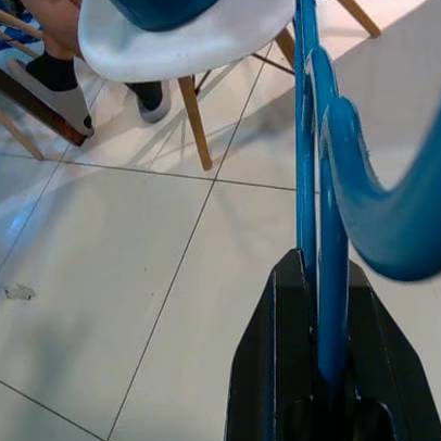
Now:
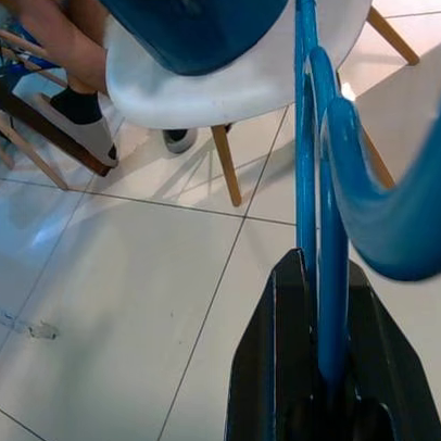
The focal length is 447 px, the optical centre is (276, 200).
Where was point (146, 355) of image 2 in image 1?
[119, 310]
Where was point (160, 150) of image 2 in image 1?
[134, 120]
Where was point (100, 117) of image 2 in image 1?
[76, 86]
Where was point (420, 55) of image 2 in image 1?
[382, 29]
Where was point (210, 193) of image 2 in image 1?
[182, 159]
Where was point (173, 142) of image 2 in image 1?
[147, 112]
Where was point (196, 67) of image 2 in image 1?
[163, 23]
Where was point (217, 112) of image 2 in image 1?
[182, 64]
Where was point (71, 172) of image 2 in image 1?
[46, 142]
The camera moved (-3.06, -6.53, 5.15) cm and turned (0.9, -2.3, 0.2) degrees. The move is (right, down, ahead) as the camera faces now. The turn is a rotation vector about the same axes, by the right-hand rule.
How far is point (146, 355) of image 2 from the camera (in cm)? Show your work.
Match in image 1: (119, 310)
Lens distortion: small
With the camera's turn undone = (119, 310) rotated by (-0.9, 2.3, -0.2) degrees = (139, 316)
Parallax in y = 316 - 355 = -39 px
Pixels from centre = 316 - 200 = 116 px
Depth = (focal length * move down - pixels from centre * move ahead) / parallax = (447 * (-6.53) - 116 * 5.15) / (-39) = (-2918.91 - 597.4) / (-39) = -3516.31 / (-39) = 90.2 cm
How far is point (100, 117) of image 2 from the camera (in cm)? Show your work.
Match in image 1: (76, 86)
Lens distortion: small
With the camera's turn undone = (76, 86) rotated by (-0.9, 2.3, -0.2) degrees = (98, 96)
Parallax in y = 96 - 117 = -21 px
Pixels from centre = 96 - 200 = -104 px
Depth = (focal length * move down - pixels from centre * move ahead) / parallax = (447 * (-6.53) - (-104) * 5.15) / (-21) = (-2918.91 - (-535.6)) / (-21) = -2383.31 / (-21) = 113.5 cm
